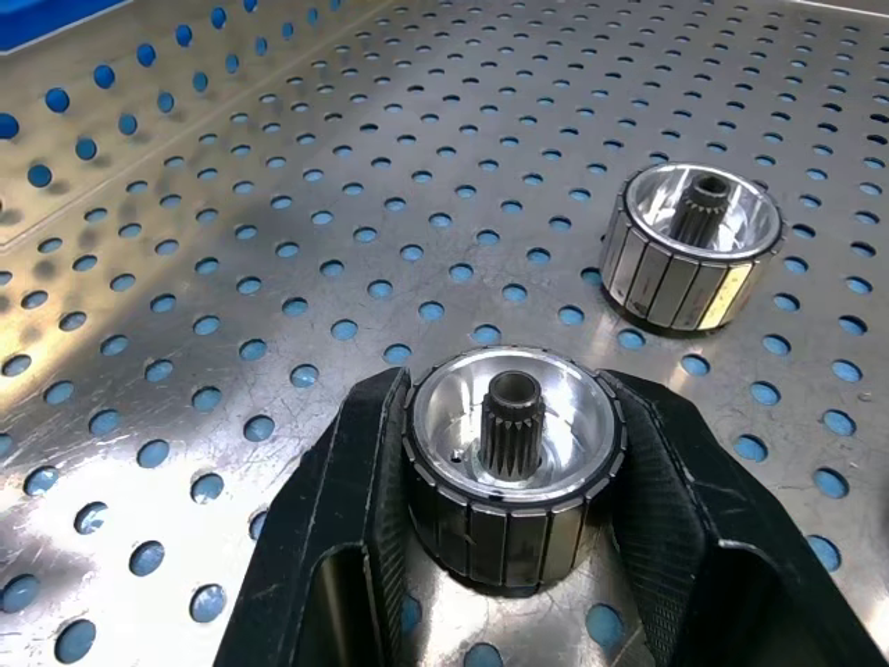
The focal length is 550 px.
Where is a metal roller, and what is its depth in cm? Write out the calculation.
Location: (696, 232)
Endpoints: (649, 322), (724, 171)
Size in pixels = sqrt((724 - 649)^2 + (322 - 171)^2) = 169 px
Physical size ≈ 3.7 cm
Depth = focal length * physical size / size in pixels = 550 * 3.7 / 169 = 12.0 cm
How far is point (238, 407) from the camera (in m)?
0.118
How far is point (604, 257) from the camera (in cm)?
13.5
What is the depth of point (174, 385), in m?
0.122
